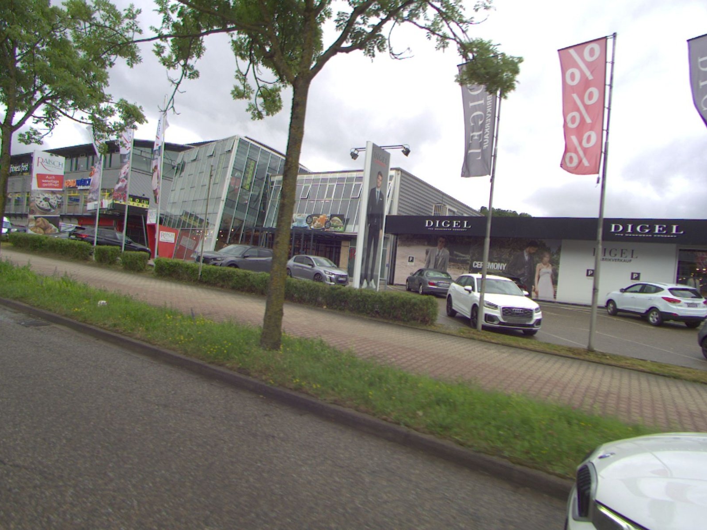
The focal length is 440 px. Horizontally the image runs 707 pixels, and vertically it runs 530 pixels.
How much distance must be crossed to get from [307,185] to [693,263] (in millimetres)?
26283

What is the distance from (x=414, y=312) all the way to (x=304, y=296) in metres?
3.79

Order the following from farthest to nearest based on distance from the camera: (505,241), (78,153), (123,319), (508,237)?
(78,153) > (505,241) > (508,237) > (123,319)

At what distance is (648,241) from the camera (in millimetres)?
19931

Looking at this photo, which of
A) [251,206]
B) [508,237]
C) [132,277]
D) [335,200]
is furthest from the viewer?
[251,206]

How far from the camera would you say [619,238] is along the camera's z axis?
67.6ft

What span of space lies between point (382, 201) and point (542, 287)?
44.4 feet

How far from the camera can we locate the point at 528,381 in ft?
22.7

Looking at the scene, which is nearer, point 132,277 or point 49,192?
point 132,277

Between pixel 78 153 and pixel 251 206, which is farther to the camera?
pixel 78 153

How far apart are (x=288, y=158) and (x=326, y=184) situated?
2846cm

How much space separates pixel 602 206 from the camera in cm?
958

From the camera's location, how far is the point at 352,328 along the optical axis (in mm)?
10292

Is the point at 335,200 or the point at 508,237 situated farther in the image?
the point at 335,200

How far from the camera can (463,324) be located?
13314 mm

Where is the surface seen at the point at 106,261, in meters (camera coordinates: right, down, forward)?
(-11.13, -0.14, 19.83)

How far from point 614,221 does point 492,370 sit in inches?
675

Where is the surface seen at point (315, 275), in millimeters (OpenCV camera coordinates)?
(-1869, 496, 21639)

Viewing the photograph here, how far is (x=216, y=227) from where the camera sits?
115 ft

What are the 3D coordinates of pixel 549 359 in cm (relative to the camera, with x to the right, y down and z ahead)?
(405, 188, 888)

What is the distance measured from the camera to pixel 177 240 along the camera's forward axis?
39813 millimetres

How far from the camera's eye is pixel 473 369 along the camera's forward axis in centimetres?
726

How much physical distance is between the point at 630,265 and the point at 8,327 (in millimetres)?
24167
